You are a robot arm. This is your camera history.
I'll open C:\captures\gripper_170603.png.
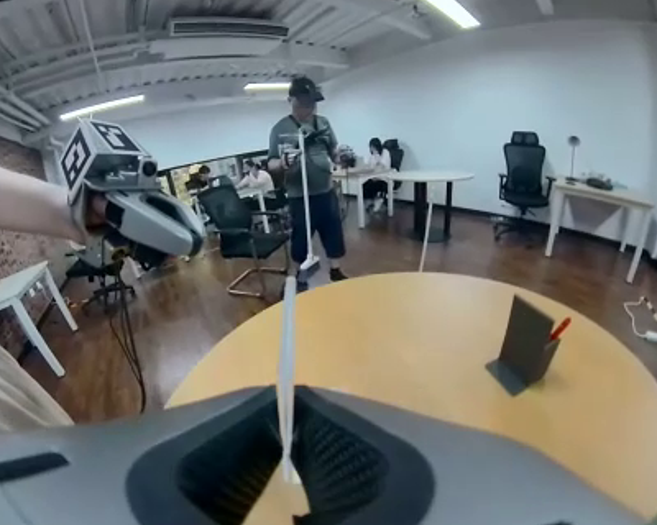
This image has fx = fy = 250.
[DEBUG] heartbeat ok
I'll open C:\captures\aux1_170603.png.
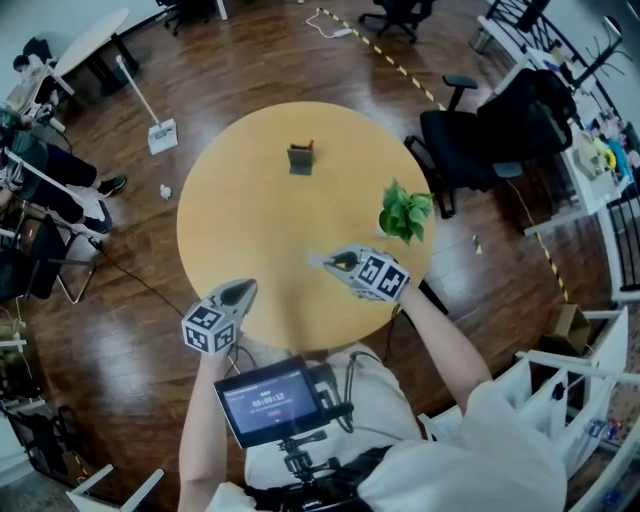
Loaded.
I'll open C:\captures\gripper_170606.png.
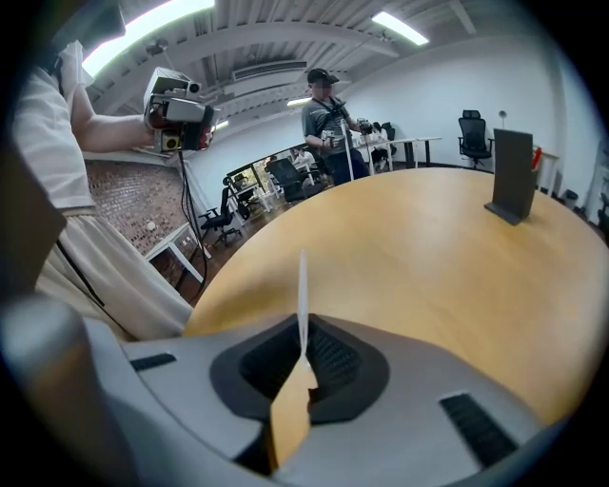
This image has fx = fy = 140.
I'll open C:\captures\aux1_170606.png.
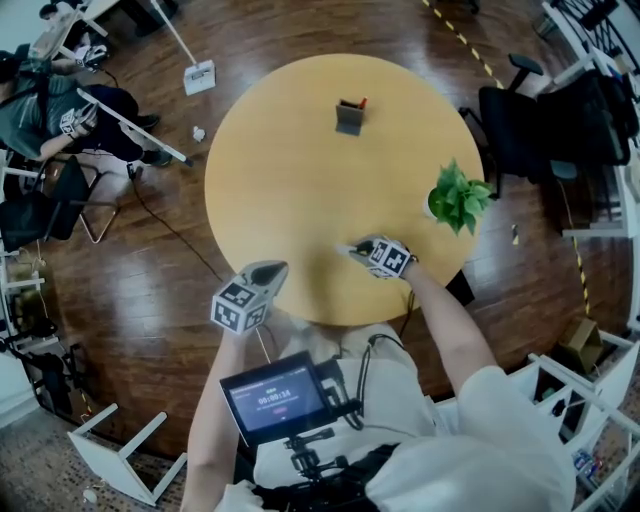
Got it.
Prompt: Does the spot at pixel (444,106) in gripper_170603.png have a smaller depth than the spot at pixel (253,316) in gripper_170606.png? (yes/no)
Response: No.

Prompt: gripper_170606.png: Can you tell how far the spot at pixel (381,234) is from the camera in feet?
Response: 0.7

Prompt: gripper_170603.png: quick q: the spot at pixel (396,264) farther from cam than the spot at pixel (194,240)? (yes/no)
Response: Yes.

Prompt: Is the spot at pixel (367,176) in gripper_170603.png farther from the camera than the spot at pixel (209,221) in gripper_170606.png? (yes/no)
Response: Yes.

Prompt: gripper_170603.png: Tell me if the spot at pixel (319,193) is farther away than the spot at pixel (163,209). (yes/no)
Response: Yes.

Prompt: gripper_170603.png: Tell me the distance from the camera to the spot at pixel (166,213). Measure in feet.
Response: 0.8

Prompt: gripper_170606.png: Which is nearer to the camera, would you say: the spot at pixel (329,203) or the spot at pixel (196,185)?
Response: spot at pixel (329,203)

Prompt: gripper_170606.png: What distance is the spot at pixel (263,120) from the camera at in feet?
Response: 11.4

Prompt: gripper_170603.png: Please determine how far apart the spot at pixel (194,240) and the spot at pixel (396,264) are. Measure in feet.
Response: 7.8

